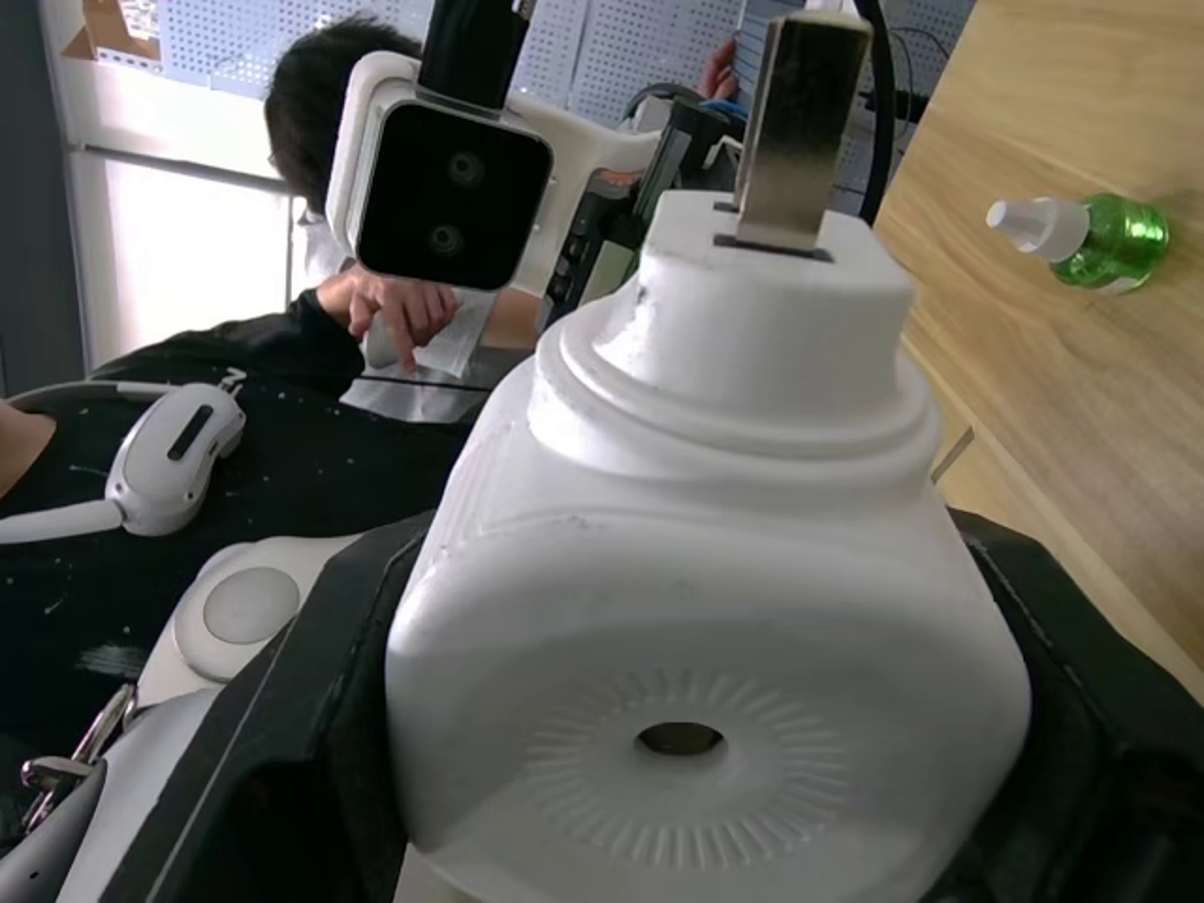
Q: Give me the width of the bottle at 1101,243, please.
A: 40 mm
Q: Would a ruler show the white cap as wider than 40 mm? Yes or no?
A: no
Q: What is the longest measurement of the white cap?
A: 46 mm
